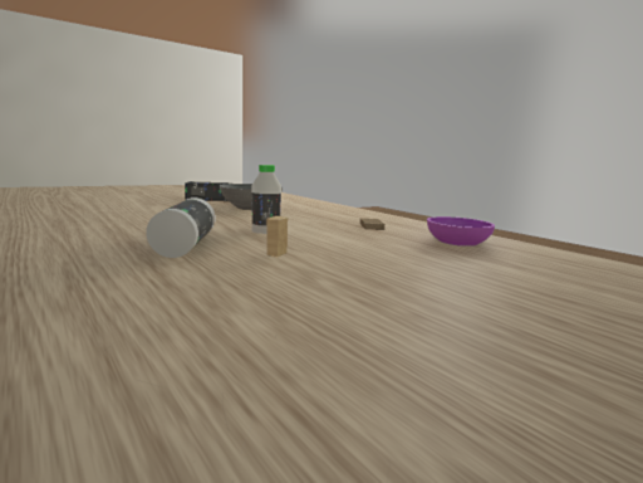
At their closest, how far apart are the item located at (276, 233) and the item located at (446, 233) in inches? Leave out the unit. 11.1
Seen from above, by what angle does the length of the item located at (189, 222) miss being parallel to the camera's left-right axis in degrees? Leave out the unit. 86
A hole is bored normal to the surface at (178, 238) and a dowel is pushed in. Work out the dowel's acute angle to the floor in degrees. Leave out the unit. 0
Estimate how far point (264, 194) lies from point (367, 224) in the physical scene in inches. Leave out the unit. 9.1
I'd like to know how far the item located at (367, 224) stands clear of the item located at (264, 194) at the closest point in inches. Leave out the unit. 7.1
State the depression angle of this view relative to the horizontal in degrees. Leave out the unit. 13
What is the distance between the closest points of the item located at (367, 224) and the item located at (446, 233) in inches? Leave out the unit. 3.7
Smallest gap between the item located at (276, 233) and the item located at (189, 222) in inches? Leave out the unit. 3.9
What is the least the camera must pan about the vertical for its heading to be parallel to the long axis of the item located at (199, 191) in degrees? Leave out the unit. 85
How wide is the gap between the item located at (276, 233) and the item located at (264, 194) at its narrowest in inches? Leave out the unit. 5.4
